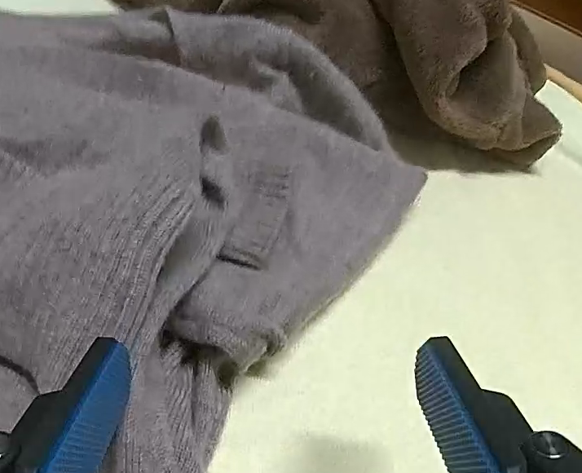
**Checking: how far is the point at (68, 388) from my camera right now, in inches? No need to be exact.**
4 inches

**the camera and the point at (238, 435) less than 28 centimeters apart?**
Yes

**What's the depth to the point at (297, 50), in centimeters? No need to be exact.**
23 centimeters

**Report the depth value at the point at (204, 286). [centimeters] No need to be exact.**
16 centimeters

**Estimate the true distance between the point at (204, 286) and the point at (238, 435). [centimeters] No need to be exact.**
5 centimeters

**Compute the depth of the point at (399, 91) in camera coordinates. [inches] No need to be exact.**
10 inches

